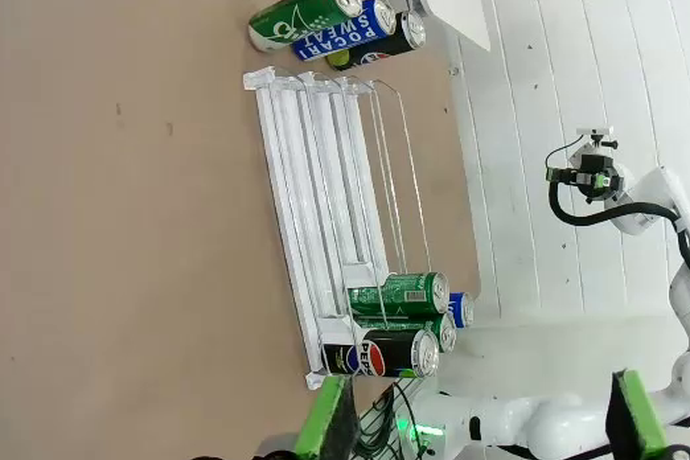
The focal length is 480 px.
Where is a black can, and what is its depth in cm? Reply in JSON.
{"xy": [402, 353], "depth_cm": 51.1}
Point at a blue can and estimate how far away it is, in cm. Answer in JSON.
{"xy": [376, 24], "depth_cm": 53.0}
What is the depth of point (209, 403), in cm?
41.7
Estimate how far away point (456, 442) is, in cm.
101.9
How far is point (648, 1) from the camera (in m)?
1.55
